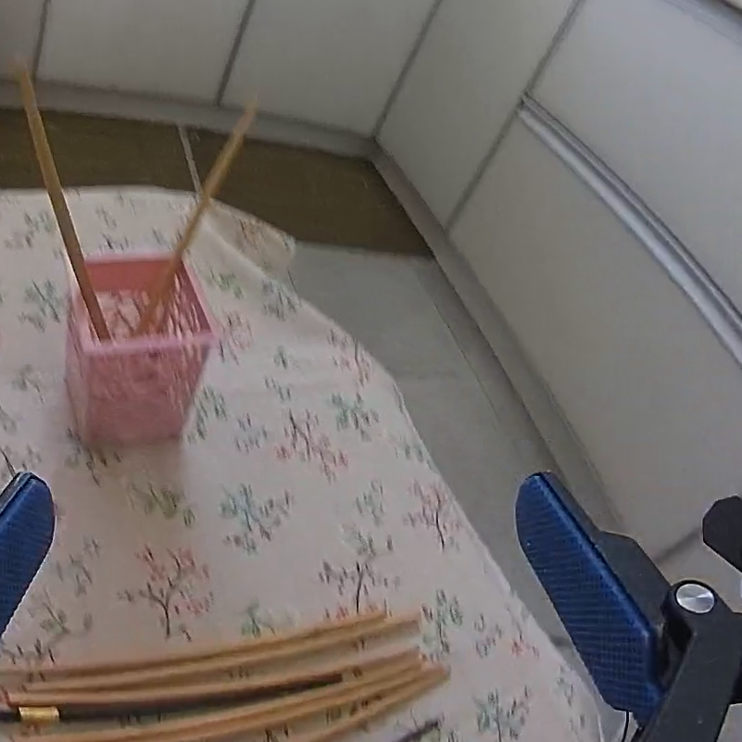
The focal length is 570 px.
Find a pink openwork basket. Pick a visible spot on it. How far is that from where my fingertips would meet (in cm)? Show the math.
Where the fingertips would meet: pixel (287, 470), depth ~ 13.1 cm
Pink openwork basket: pixel (131, 390), depth ~ 31.2 cm
Forward = object depth - fingertip depth = 31.2 - 13.1 = 18.1 cm
Right of the fingertips ~ -8.8 cm
Down from the fingertips ~ 0.4 cm
Total distance = sqrt(forward**2 + right**2 + down**2) = sqrt(18.1**2 + (-8.8)**2 + 0.4**2) = 20.1 cm
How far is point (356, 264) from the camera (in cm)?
108.1
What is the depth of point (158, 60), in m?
1.078
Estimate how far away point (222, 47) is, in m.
1.093
